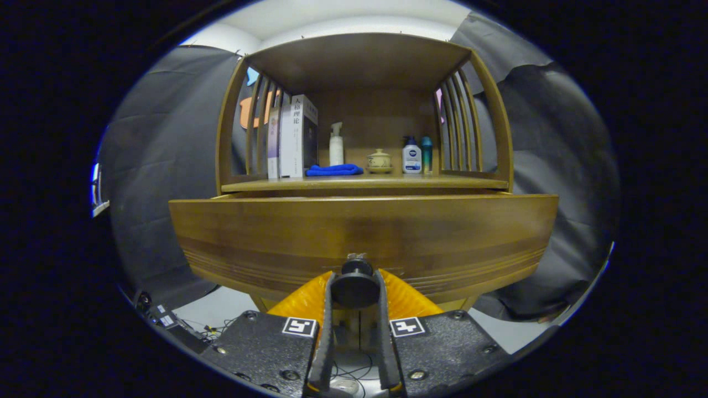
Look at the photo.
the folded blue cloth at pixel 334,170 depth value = 45 centimeters
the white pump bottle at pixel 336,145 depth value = 54 centimeters
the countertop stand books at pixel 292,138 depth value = 42 centimeters
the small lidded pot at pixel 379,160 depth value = 51 centimeters
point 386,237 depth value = 14 centimeters
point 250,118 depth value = 32 centimeters
